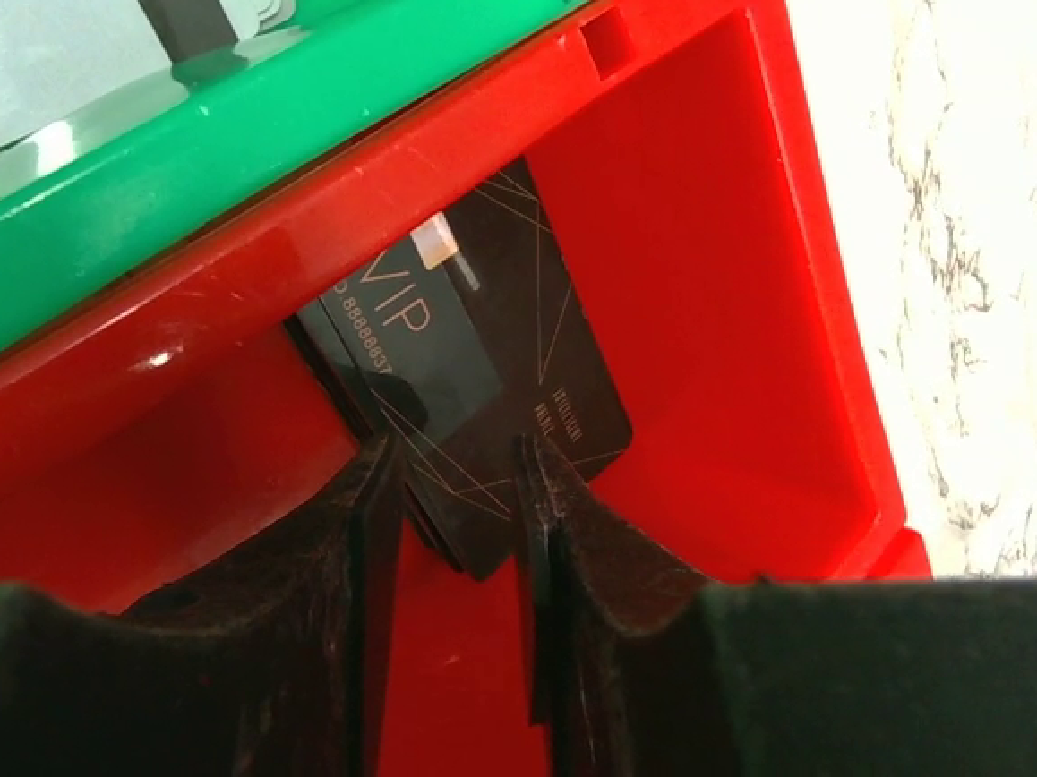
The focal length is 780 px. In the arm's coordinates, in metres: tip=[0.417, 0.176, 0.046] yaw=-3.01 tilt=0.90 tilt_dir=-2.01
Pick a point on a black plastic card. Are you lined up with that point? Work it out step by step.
Black plastic card: at (482, 376)
Going straight down, the gripper lands at: (412, 428)
Offset right in the picture ≈ 0.017 m
Offset up in the picture ≈ 0.010 m
Picture right, in the arm's axes = (cos(yaw), sin(yaw)) = (cos(-3.01), sin(-3.01)) = (-0.991, -0.131)
Picture up, in the arm's axes = (-sin(yaw), cos(yaw)) = (0.131, -0.991)
Move = offset right · picture right + offset up · picture up = 0.017 · (-0.991, -0.131) + 0.010 · (0.131, -0.991) = (-0.016, -0.012) m
New position = tip + move = (0.417, 0.176) + (-0.016, -0.012) = (0.401, 0.164) m
Distance to move = √((-0.016)² + (-0.012)²) = 0.02000 m
Lined up (within 0.02 m)? 0.02000 ≥ 0.02, so no
